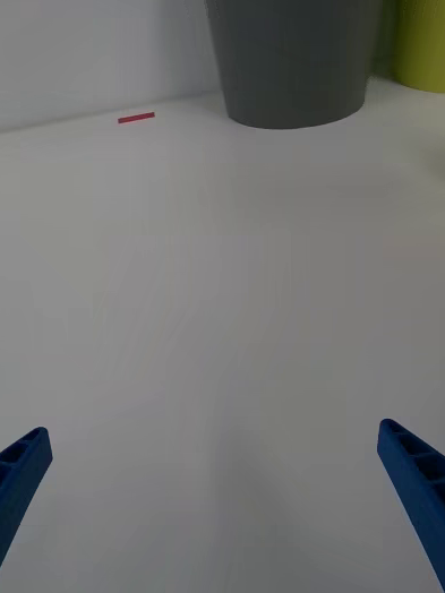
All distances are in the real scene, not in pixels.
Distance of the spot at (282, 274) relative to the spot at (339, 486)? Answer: 138 mm.
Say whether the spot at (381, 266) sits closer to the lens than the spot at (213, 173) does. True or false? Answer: True.
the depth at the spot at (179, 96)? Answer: 586 mm.
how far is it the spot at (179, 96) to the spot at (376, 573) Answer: 575 mm.
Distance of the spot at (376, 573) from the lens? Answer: 146 mm.
